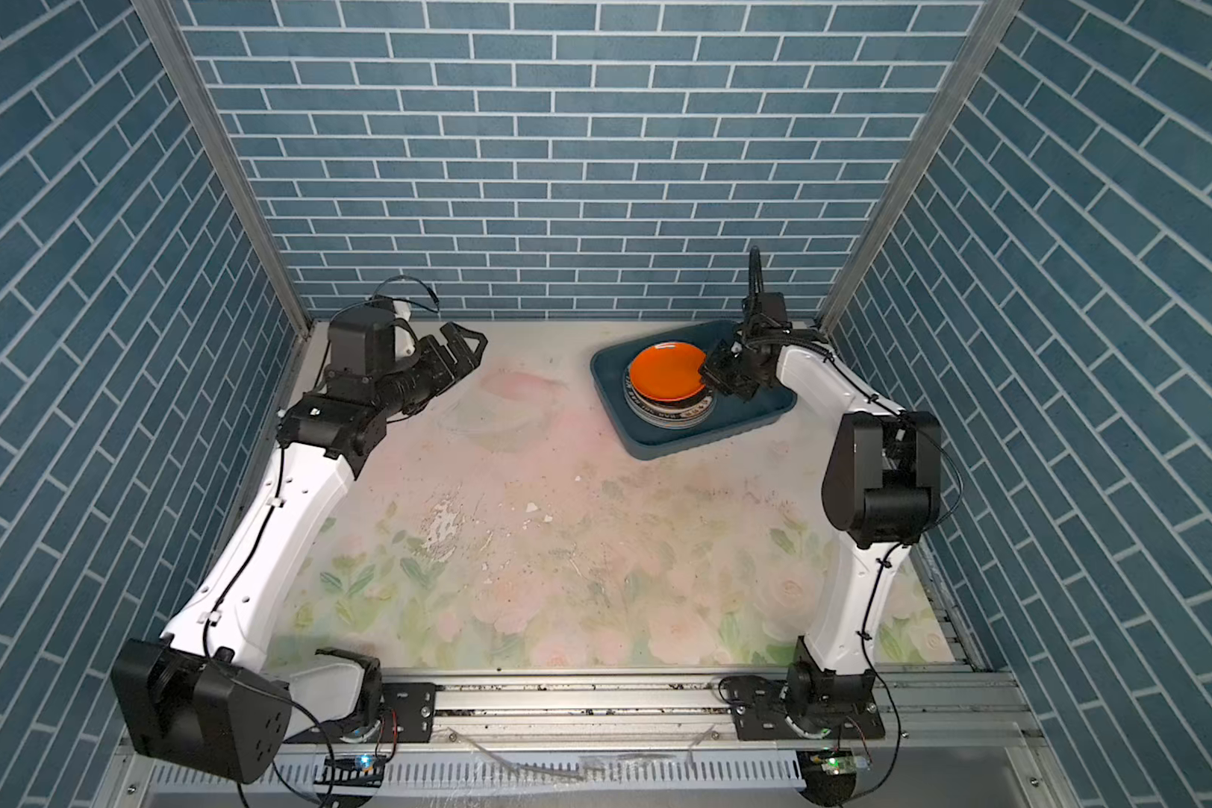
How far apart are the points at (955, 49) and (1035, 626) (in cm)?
85.2
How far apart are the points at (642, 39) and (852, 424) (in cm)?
64.4
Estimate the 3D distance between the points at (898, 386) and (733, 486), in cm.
37.9
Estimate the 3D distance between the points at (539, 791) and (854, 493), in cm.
53.9
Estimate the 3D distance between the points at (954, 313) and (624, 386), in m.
0.557
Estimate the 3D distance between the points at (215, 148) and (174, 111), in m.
0.089
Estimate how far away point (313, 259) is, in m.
1.158
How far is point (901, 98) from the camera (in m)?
0.909
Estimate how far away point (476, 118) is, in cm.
93.4
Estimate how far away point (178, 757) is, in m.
0.410
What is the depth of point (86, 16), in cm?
69.7
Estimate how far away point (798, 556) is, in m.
0.906
